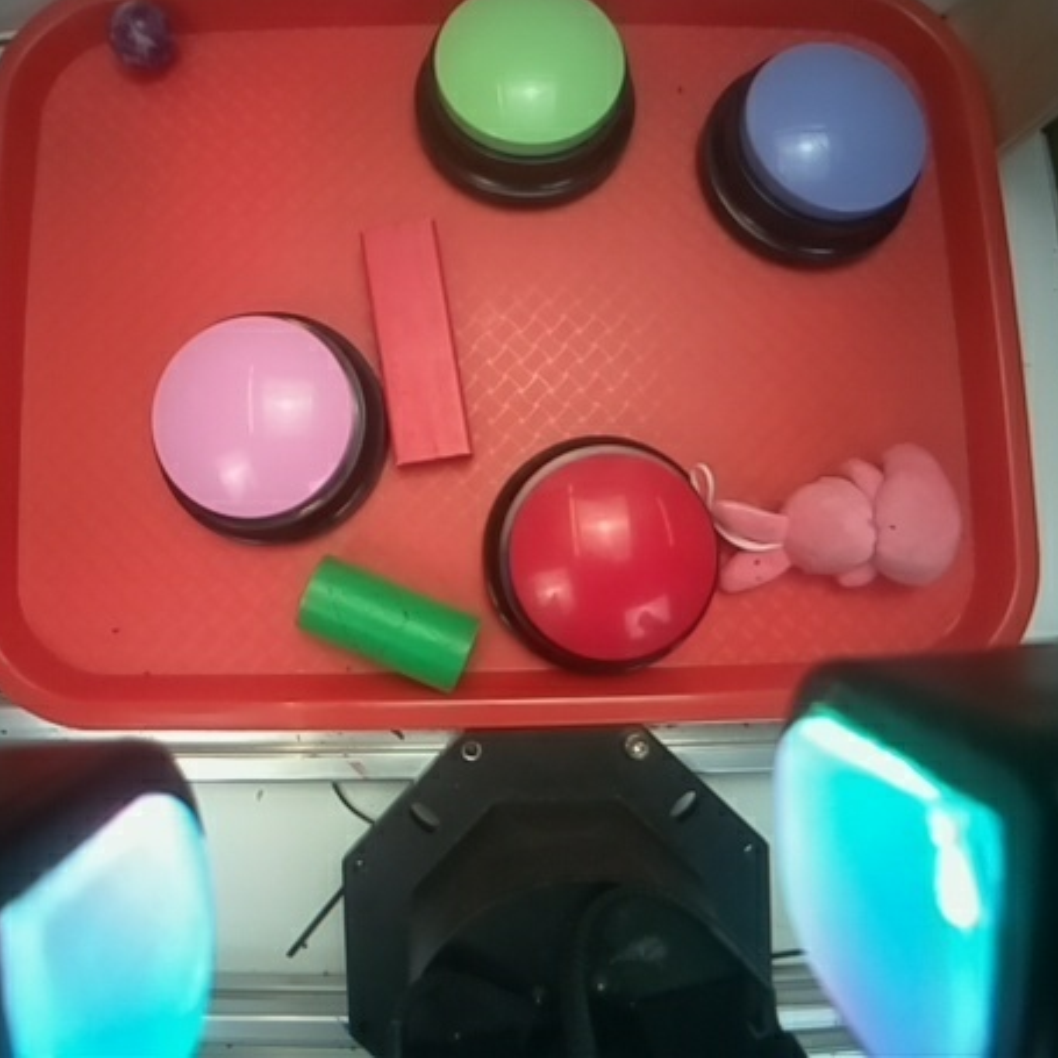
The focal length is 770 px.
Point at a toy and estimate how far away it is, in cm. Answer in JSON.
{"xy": [859, 526], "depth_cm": 27.5}
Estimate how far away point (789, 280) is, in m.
0.31
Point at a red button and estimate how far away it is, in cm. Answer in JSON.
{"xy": [608, 552], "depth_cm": 26.3}
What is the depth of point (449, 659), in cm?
26.8
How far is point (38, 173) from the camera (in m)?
0.31
